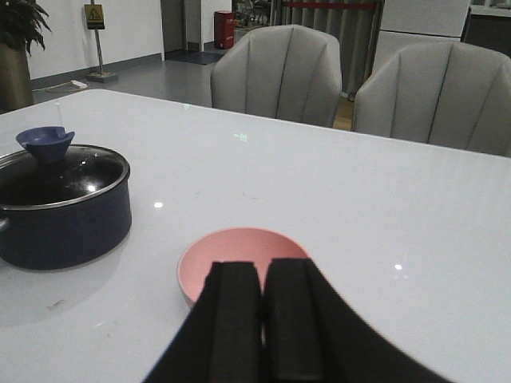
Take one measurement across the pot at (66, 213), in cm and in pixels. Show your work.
True size ≈ 15.5 cm
Edges: (65, 133), (65, 266)
Size in pixels = 266 - 133 = 133 px
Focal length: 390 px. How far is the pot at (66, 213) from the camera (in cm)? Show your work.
Distance = focal length × true size / size in pixels = 390 × 15.5 / 133 = 45.5 cm
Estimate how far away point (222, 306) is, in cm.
8.9
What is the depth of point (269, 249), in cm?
43.8
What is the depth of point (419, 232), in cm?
55.5
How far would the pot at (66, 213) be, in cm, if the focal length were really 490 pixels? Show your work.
Distance = focal length × true size / size in pixels = 490 × 15.5 / 133 = 57.1 cm
